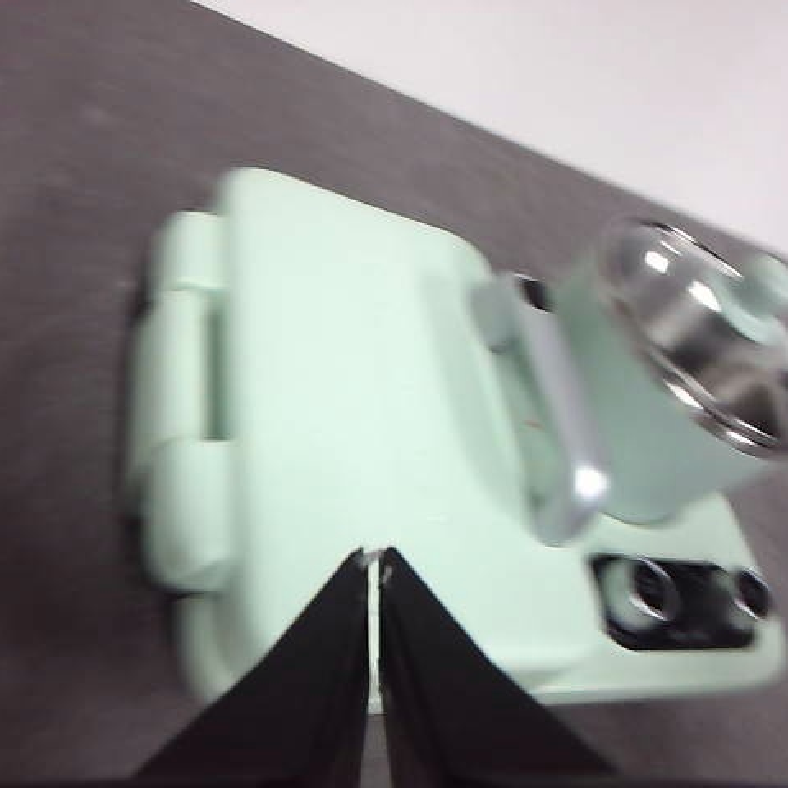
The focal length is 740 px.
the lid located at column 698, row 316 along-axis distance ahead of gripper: 28.4 centimetres
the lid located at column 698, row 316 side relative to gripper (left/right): right
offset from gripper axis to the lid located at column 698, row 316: right by 17.2 centimetres; down by 3.0 centimetres
